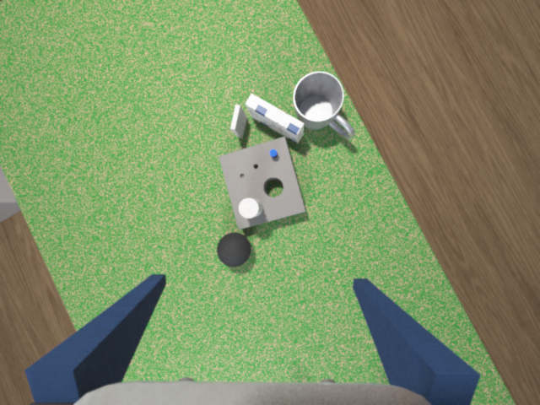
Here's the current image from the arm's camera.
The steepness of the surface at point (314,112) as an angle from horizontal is 0 degrees.
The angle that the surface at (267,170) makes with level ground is 0 degrees.
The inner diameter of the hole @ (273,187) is 0.032 meters.
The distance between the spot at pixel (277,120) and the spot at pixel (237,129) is 0.069 meters.
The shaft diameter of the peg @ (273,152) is 0.011 meters.
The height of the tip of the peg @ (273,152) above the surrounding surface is 0.015 meters.
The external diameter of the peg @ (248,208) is 0.029 meters.
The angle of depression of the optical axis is 84 degrees.
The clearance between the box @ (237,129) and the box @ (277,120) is 0.009 meters.
